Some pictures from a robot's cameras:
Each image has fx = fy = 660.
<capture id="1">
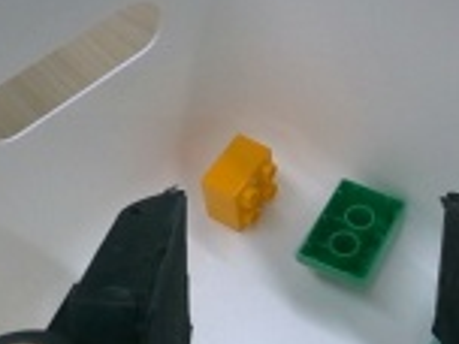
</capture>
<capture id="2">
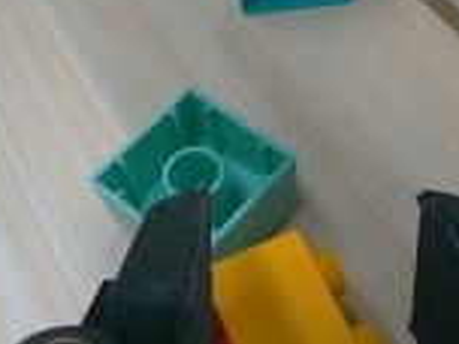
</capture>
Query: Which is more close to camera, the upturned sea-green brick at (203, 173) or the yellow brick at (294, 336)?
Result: The yellow brick.
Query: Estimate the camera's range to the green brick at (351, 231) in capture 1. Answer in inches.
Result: Approximately 11.1 inches.
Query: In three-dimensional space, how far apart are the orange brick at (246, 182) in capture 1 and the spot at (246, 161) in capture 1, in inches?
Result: Approximately 0.4 inches.
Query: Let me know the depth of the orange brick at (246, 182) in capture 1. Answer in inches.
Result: Approximately 11.5 inches.
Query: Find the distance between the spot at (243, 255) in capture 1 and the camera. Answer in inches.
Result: Approximately 12.1 inches.
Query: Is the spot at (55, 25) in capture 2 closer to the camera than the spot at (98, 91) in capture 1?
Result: Yep.
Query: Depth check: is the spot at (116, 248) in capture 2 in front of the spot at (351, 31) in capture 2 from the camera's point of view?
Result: Yep.
